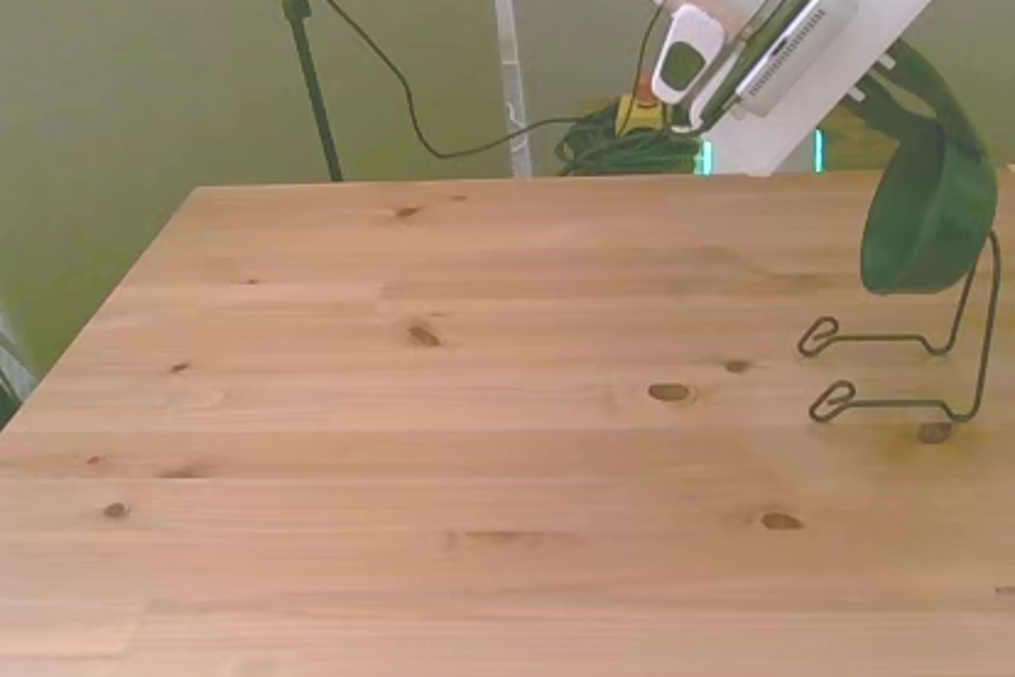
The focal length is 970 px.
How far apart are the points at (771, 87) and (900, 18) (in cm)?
8.6
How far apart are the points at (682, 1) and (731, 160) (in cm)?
11.6
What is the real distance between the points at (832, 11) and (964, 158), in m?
0.130
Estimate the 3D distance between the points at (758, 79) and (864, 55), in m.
0.065
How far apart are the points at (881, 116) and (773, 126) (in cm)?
6.7
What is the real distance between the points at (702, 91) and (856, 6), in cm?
10.4
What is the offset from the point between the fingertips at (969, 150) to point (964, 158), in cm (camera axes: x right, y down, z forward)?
-0.6, 0.5, -0.8
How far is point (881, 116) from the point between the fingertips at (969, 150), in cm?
6.4
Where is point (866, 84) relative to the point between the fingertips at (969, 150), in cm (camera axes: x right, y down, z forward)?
-7.1, -3.8, -2.3
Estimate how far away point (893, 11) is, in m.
0.559
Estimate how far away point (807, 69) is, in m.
0.588
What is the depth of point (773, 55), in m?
0.590
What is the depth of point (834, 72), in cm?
58.5
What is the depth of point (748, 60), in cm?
59.1
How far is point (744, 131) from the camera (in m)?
0.618
